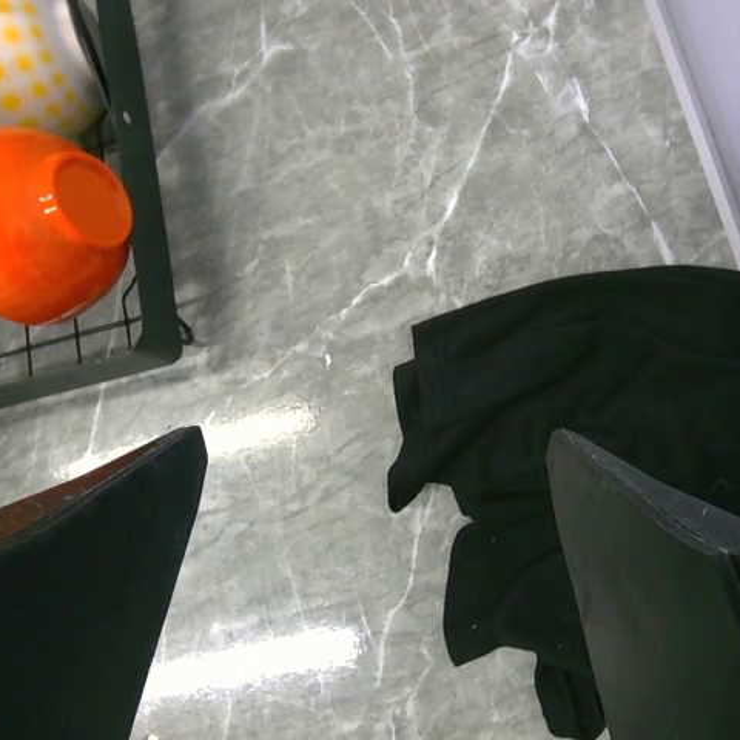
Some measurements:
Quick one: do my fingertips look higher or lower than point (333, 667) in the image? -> higher
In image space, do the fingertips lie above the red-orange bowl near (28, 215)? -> no
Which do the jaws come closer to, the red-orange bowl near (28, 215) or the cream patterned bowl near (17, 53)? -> the red-orange bowl
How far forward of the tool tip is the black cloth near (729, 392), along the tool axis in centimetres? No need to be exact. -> 12 cm
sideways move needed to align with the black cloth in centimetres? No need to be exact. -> right: 19 cm
